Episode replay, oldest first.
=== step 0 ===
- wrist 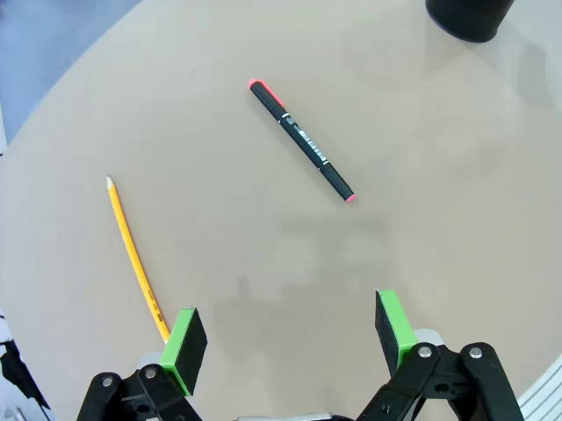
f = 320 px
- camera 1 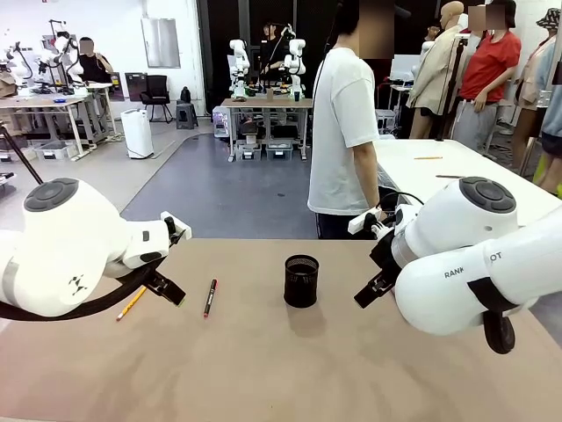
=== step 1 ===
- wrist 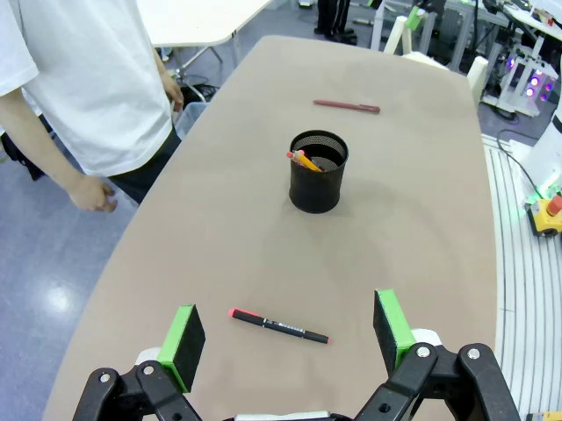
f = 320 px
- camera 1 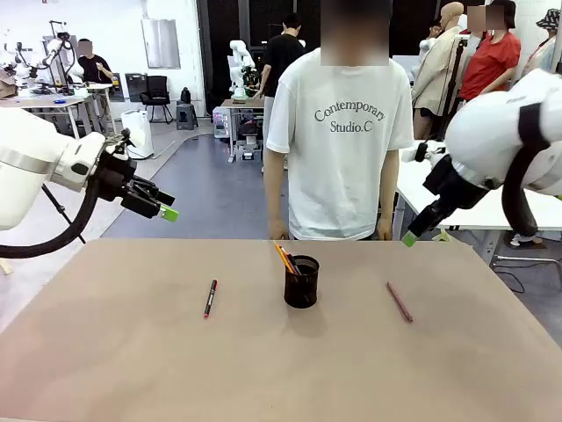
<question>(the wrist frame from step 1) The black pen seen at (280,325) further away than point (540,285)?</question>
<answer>No</answer>
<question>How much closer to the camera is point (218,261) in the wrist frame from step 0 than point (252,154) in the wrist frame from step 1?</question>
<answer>30.8 cm</answer>
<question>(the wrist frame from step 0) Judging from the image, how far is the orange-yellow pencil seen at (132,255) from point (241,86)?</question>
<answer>18.3 cm</answer>
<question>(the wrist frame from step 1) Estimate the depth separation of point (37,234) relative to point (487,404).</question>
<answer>154.8 cm</answer>
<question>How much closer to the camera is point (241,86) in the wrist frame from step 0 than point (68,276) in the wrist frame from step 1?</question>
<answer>118.9 cm</answer>
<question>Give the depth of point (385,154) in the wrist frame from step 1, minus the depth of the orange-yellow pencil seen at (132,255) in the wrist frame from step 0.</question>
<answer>29.2 cm</answer>
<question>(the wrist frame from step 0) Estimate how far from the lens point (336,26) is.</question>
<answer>26.6 cm</answer>
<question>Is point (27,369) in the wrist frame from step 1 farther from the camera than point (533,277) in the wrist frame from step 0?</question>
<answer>Yes</answer>
